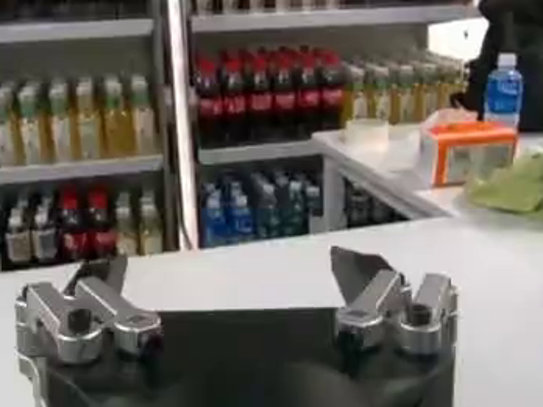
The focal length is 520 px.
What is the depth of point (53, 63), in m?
1.619
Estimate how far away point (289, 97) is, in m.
1.446
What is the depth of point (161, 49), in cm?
124.3
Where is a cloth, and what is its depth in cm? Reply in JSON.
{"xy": [542, 189], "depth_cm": 73.0}
